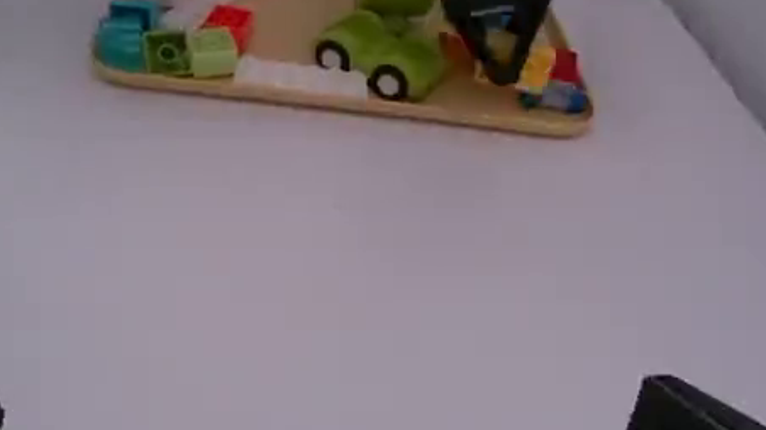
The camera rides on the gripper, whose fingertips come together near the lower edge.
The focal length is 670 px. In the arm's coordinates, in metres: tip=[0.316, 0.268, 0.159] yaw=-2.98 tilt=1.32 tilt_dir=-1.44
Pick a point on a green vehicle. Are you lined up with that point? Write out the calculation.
Green vehicle: pixel (400, 58)
Going straight down, the gripper lands: below the image
Gap right in the image ~ 0.080 m
Gap up in the image ~ 0.372 m
Image right, in the arm's axes = (cos(yaw), sin(yaw)) = (cos(-2.98), sin(-2.98)) = (-0.987, -0.161)
Image up, in the arm's axes = (-sin(yaw), cos(yaw)) = (0.161, -0.987)
Move = gap right * image right + gap up * image up = 0.080 * (-0.987, -0.161) + 0.372 * (0.161, -0.987) = (-0.019, -0.380) m
Goal = tip + move = (0.316, 0.268) + (-0.019, -0.380) = (0.297, -0.112) m
Distance to move = sqrt((-0.019)**2 + (-0.380)**2) = 0.380 m
Lined up (within 0.02 m)? 0.380 >= 0.02, so no
